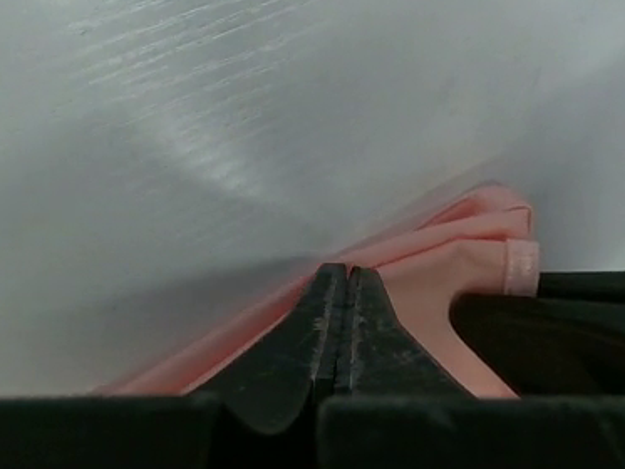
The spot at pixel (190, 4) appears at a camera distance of 4.8in.
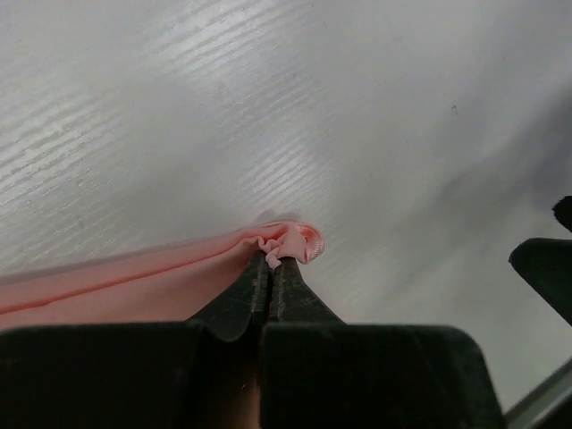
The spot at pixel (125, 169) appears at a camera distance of 4.8in.
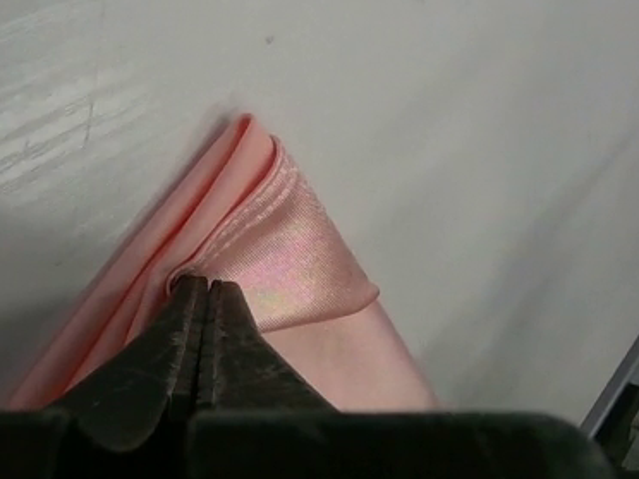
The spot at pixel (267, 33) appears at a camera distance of 5.9in.
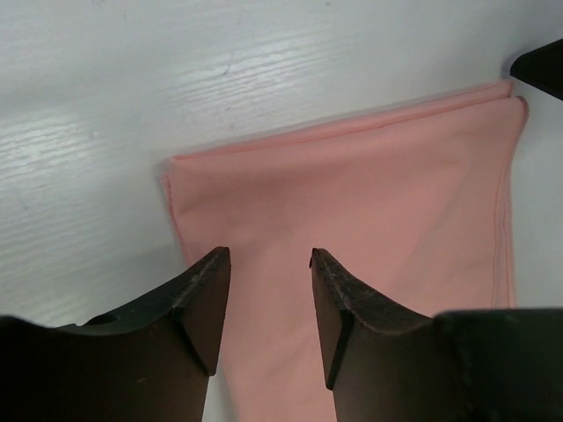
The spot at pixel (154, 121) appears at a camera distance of 6.2in.
